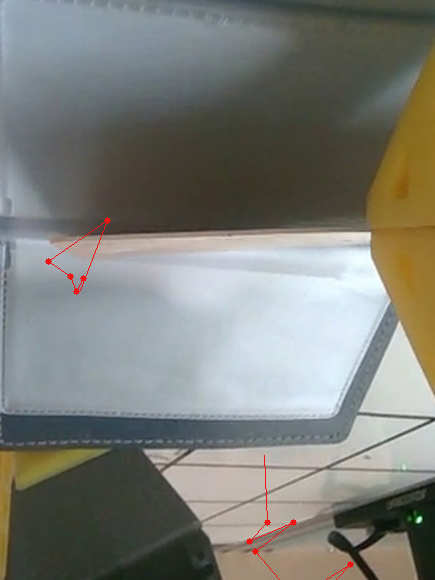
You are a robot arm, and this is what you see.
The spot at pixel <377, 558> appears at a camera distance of 806 millimeters.
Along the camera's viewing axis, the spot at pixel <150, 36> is 88 millimeters out.
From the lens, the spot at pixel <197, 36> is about 90 millimeters away.
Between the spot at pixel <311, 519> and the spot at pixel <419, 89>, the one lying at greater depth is the spot at pixel <311, 519>.
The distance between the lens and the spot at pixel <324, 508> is 532 millimeters.
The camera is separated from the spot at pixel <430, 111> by 72 millimeters.
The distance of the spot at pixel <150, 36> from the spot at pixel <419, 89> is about 38 millimeters.
